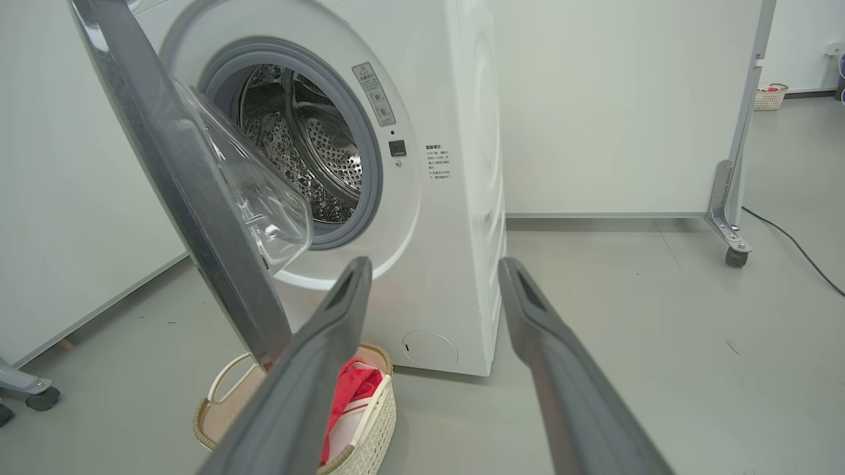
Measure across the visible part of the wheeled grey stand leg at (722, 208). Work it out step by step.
True span ~ 23.2 cm
Edge pixels: (715, 174), (735, 266)
Apparent span = sqrt((735 - 715)**2 + (266 - 174)**2) = 94 px
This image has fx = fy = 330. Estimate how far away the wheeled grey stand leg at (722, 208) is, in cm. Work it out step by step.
Distance = focal length * true span / apparent span = 330 * 23.2 / 94 = 81.4 cm
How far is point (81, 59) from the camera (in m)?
0.874
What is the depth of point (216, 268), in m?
0.223
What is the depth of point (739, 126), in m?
0.707
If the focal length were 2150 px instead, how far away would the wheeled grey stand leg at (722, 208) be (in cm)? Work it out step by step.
Distance = focal length * true span / apparent span = 2150 * 23.2 / 94 = 530.6 cm
